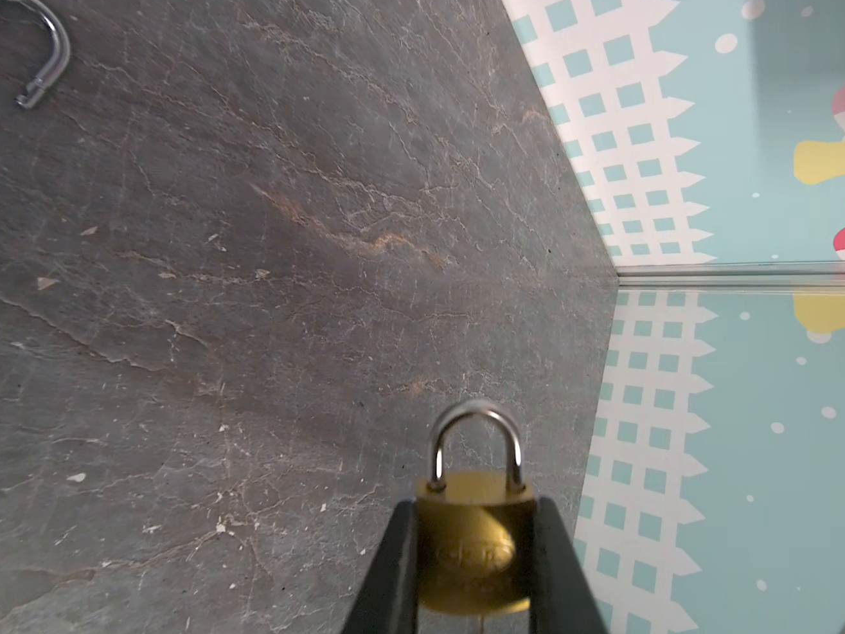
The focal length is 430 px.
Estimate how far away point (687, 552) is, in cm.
58.6
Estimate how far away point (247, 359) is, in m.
0.237
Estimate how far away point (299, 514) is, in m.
0.262
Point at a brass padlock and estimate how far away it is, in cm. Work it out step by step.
Location: (475, 508)
Endpoints: (416, 507), (536, 507)
Size in pixels = 536 - 416 = 120 px
Actual size ≈ 2.4 cm
Depth = focal length · actual size / size in pixels = 430 · 2.4 / 120 = 8.6 cm
